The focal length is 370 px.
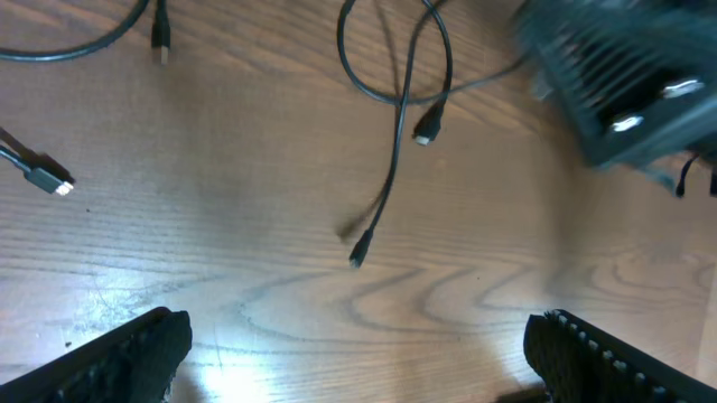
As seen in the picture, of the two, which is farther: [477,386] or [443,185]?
[477,386]

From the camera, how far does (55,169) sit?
0.27 meters

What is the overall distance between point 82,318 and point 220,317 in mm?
104

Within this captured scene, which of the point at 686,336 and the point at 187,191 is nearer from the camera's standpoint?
the point at 187,191

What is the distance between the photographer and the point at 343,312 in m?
0.39

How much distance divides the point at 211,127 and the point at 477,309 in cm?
39.2

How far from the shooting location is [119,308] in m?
0.30

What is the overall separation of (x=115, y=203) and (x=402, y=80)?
0.29 meters

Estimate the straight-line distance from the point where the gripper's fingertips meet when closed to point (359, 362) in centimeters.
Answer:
34.5

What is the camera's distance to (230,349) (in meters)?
0.34

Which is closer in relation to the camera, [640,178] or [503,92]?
[503,92]

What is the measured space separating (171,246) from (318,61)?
0.703ft

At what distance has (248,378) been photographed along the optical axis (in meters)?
0.35

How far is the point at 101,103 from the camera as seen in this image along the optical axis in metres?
0.28

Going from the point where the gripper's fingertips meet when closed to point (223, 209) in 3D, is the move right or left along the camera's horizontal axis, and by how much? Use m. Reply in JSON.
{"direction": "left", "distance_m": 0.122}

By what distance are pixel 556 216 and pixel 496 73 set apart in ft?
0.76

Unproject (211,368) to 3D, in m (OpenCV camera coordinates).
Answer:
(-0.139, 0.155, 0.335)

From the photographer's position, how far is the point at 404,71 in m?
0.39

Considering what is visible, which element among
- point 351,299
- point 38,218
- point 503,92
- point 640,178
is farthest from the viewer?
point 640,178

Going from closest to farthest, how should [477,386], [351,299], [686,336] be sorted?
[351,299] → [477,386] → [686,336]

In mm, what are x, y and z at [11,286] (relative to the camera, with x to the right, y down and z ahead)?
(-256, 62, 264)

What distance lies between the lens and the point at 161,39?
0.28m

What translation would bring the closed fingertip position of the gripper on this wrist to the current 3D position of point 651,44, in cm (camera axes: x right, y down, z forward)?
(11.1, -9.3, 4.1)

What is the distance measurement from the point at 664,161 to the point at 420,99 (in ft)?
1.81

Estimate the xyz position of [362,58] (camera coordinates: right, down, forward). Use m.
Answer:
(0.001, -0.145, 0.366)

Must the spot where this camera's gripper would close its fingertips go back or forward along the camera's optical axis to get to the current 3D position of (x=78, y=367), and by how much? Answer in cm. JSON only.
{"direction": "back", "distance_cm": 3.4}

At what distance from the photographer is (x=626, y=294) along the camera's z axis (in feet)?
2.14
